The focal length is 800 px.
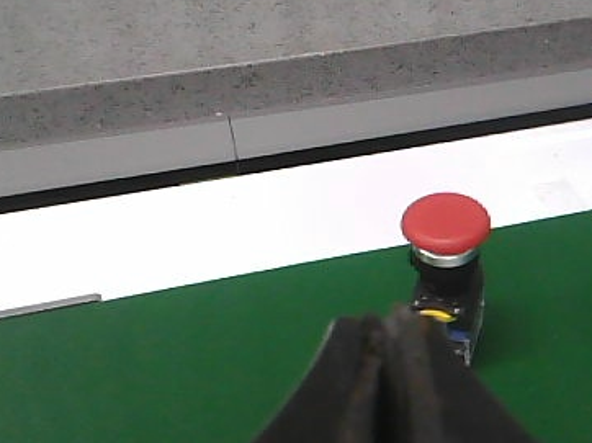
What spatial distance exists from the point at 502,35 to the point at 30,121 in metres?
0.347

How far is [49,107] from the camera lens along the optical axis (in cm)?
58.9

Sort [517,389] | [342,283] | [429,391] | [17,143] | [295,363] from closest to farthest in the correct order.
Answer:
[429,391] < [517,389] < [295,363] < [342,283] < [17,143]

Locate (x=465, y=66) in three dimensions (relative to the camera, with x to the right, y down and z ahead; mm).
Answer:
(128, -118, 599)

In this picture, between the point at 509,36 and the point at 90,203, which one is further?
the point at 90,203

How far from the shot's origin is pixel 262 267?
553 mm

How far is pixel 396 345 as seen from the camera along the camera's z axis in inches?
3.94

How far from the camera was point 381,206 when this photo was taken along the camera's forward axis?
59.0 cm

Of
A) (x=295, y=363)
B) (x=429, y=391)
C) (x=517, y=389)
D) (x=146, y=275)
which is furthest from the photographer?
(x=146, y=275)

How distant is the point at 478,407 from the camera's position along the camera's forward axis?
0.276 feet

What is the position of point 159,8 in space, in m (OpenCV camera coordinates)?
(-0.112, -0.176, 0.676)

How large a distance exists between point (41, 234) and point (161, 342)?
235 mm

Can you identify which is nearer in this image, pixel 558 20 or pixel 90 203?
pixel 558 20

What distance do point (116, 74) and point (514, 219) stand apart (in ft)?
0.989

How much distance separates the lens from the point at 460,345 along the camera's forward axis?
36.2 centimetres

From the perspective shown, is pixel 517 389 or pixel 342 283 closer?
pixel 517 389

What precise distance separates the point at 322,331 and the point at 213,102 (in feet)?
0.838

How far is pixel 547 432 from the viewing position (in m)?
0.338

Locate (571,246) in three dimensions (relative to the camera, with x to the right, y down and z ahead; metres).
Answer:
(0.149, 0.014, 0.425)

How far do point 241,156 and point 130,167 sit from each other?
0.276ft

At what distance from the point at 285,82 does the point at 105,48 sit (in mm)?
141

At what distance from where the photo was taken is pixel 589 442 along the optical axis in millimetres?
330

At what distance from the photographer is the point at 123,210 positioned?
0.623 meters
